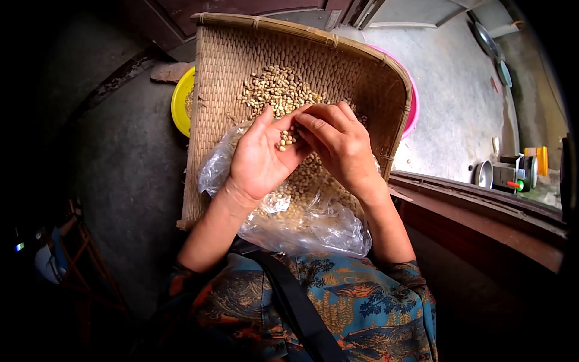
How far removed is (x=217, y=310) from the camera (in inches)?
6.02

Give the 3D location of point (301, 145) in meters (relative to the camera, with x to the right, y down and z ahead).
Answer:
(0.015, -0.049, 0.262)

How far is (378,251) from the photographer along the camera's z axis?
29.2 cm

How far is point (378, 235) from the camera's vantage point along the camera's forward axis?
0.275m

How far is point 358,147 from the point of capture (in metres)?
0.203

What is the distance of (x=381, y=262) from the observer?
0.968 ft

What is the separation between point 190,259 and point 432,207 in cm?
52.9

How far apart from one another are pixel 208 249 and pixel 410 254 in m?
0.355

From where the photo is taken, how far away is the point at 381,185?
24.5 centimetres

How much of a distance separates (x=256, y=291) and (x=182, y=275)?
0.152 m

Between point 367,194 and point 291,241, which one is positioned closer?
point 367,194

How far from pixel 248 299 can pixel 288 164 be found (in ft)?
0.599

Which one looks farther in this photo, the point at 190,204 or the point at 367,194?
the point at 190,204

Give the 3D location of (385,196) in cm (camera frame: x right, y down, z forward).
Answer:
(14.1, 2.3, 25.1)

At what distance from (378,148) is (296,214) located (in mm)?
204

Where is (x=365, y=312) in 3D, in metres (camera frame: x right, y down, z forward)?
(0.084, 0.148, 0.157)

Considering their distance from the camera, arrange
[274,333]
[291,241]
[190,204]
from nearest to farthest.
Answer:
1. [274,333]
2. [291,241]
3. [190,204]

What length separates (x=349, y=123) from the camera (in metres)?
0.209

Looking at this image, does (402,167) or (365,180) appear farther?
(402,167)

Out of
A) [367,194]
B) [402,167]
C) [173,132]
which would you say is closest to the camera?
[367,194]

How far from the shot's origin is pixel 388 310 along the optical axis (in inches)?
6.04

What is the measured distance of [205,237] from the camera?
0.831 ft

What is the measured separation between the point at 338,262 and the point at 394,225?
0.118 m
